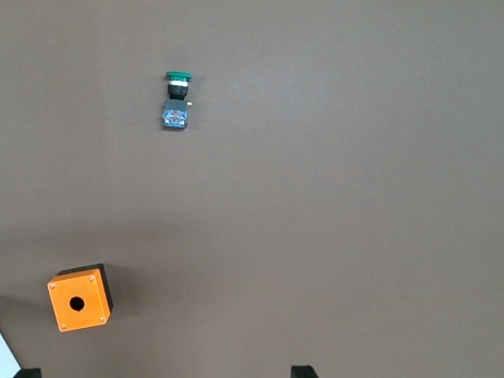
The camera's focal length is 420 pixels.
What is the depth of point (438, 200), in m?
0.66
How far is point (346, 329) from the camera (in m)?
0.70
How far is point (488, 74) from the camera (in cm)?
62.4
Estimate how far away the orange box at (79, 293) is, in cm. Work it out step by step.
Physical size: about 9.0 cm
Edge pixels: (74, 268), (86, 327)
Apparent size = sqrt((86 - 74)^2 + (327 - 268)^2) = 60 px
Distance from the camera = focal length * physical size / apparent size = 420 * 9.0 / 60 = 63.0 cm
